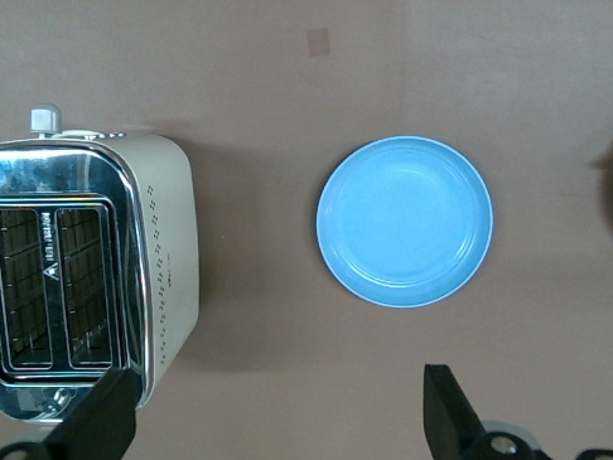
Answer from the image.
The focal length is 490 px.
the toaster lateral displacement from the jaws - left: 19.3 centimetres
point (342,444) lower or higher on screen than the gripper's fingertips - lower
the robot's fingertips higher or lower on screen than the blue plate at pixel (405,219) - lower
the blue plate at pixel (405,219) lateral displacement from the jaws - right: 11.7 centimetres
